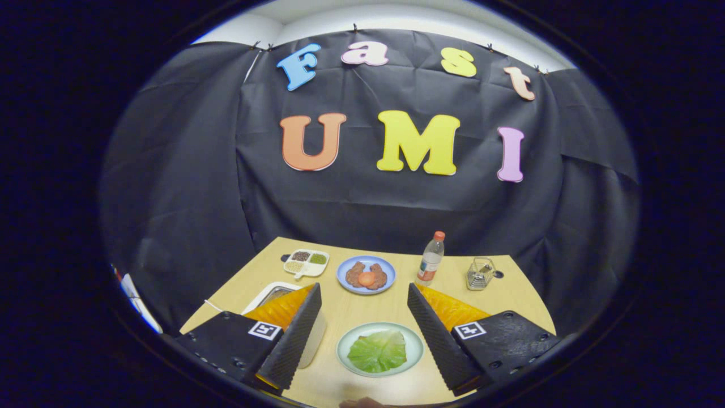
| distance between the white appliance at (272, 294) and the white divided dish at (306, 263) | 317 mm |
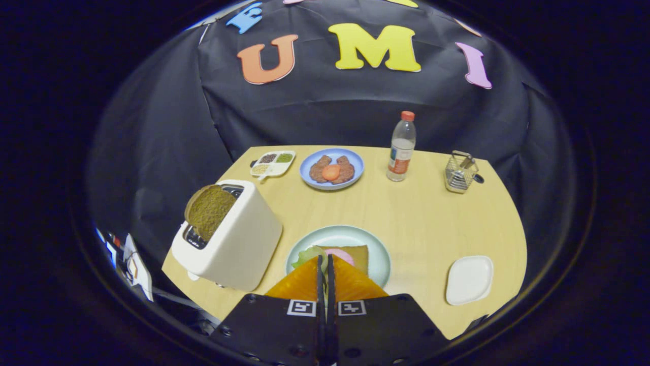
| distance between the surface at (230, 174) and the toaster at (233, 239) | 477 mm |
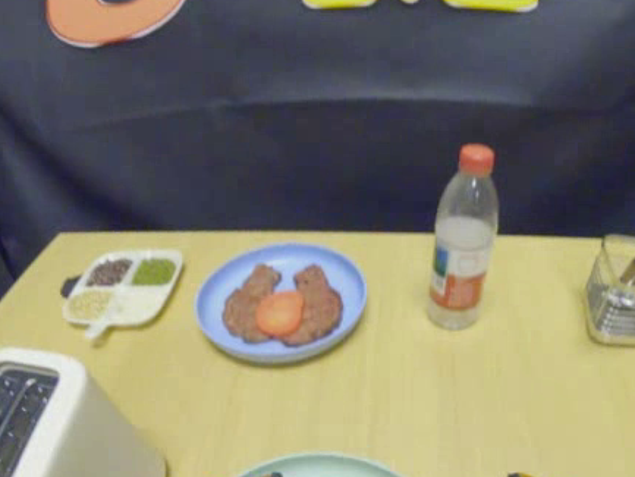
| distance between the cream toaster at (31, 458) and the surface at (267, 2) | 709 mm |
